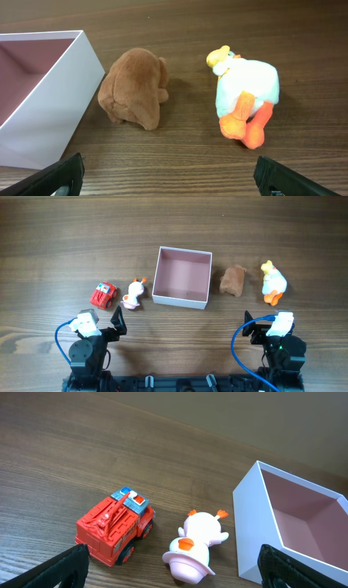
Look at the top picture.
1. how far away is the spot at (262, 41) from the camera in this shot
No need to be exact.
about 14 inches
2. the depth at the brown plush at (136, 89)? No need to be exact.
about 8 inches
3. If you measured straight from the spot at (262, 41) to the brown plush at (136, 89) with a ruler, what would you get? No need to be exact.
about 11 inches
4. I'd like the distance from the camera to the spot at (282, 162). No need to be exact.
about 8 inches
